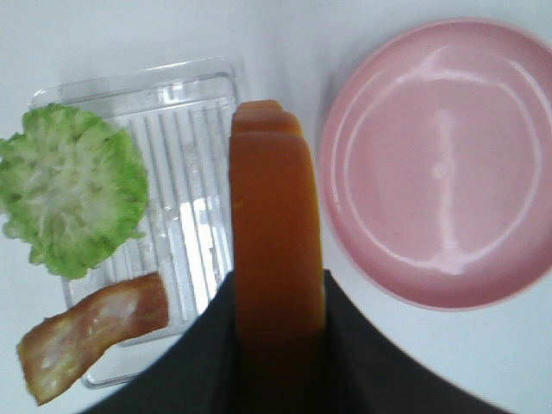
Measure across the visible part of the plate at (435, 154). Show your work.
True size ≈ 20.6 cm
Opposite edges: (435, 22), (435, 307)
Apparent size = 307 - 22 = 285 px
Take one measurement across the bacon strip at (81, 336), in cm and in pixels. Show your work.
True size ≈ 10.6 cm
Opposite edges: (24, 374), (162, 285)
Apparent size = √((162 - 24)² + (374 - 285)²) = 164 px
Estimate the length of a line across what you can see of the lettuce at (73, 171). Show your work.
True size ≈ 11.0 cm
Opposite edges: (73, 108), (73, 278)
Apparent size = 278 - 108 = 170 px
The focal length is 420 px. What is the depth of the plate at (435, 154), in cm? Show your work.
Distance = focal length · true size / apparent size = 420 · 20.6 / 285 = 30.4 cm
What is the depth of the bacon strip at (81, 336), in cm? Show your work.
Distance = focal length · true size / apparent size = 420 · 10.6 / 164 = 27.1 cm
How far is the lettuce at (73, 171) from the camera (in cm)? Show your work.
Distance = focal length · true size / apparent size = 420 · 11.0 / 170 = 27.2 cm
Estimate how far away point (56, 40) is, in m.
0.318
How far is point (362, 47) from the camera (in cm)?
33.0
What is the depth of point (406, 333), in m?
0.344
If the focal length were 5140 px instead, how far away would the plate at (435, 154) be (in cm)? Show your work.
Distance = focal length · true size / apparent size = 5140 · 20.6 / 285 = 371.5 cm
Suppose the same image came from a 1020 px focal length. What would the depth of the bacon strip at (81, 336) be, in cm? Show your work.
Distance = focal length · true size / apparent size = 1020 · 10.6 / 164 = 65.9 cm
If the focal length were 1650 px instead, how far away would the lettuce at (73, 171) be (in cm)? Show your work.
Distance = focal length · true size / apparent size = 1650 · 11.0 / 170 = 106.8 cm
